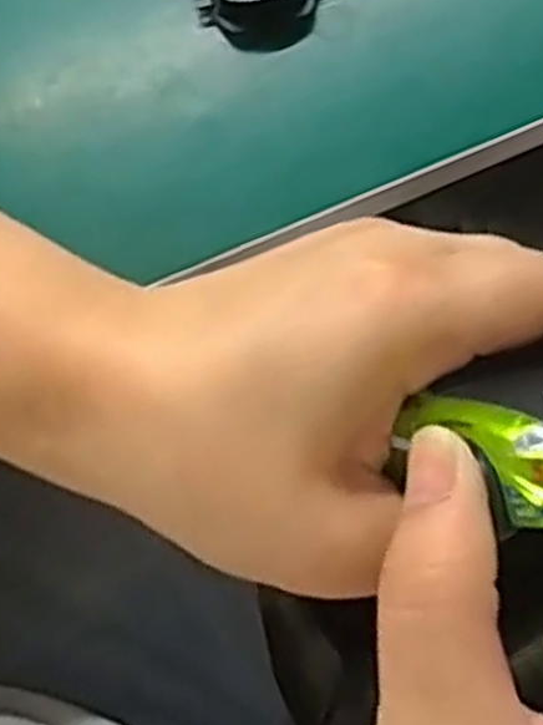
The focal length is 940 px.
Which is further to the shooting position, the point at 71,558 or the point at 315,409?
the point at 71,558

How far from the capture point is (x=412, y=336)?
7.58 inches

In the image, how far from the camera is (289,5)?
290mm

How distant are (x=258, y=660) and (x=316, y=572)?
23.8 cm

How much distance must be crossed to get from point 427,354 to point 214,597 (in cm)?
27.1

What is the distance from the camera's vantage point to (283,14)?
291 mm

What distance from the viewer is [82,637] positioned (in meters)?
0.443

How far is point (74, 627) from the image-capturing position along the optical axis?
0.444 meters

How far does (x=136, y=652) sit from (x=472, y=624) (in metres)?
0.294

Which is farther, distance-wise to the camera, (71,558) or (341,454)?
(71,558)

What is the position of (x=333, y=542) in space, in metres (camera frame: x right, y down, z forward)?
(0.013, 0.035, 0.202)

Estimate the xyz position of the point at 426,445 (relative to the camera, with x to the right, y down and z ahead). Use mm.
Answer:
(30, 15, 182)

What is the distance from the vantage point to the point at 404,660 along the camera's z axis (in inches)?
6.70

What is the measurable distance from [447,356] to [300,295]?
0.033 meters

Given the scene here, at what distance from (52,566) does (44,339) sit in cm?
25.5

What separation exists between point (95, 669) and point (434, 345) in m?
0.295

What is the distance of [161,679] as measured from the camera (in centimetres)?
43.5

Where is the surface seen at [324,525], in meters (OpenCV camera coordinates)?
(0.012, 0.031, 0.201)

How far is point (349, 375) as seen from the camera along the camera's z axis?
194mm

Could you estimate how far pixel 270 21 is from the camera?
29.2 cm
